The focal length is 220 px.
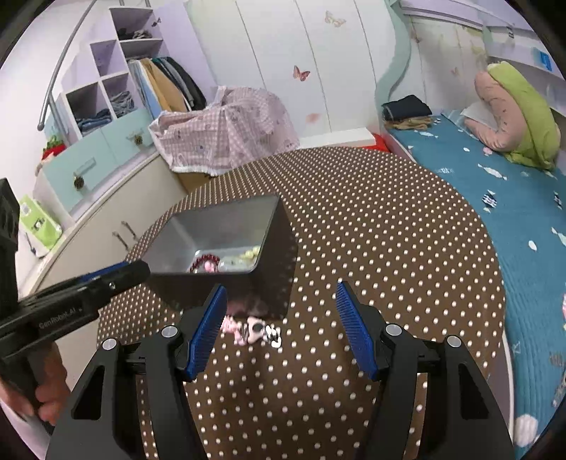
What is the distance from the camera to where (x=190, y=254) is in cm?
27.2

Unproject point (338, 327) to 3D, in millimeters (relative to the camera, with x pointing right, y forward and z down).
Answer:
(47, 159, 73)

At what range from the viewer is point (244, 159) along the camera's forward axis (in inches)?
36.81

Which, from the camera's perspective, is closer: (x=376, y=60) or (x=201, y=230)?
(x=201, y=230)

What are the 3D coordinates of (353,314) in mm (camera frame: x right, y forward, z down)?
(33, 88, 35)

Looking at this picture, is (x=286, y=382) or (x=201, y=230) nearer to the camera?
(x=286, y=382)

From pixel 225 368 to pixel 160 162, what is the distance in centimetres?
114.2

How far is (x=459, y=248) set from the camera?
16.4 cm

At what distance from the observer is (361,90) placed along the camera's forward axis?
1.242 m

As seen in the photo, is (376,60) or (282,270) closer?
(282,270)

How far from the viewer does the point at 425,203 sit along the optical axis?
0.737 feet

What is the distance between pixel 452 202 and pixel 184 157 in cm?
112.1

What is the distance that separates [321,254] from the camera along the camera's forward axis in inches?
8.79

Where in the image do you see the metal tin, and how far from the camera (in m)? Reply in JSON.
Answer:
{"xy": [226, 230], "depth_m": 0.250}

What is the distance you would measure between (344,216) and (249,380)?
203 millimetres

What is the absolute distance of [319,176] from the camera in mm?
347

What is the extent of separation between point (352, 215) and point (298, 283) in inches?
4.37

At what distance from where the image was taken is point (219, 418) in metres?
0.121
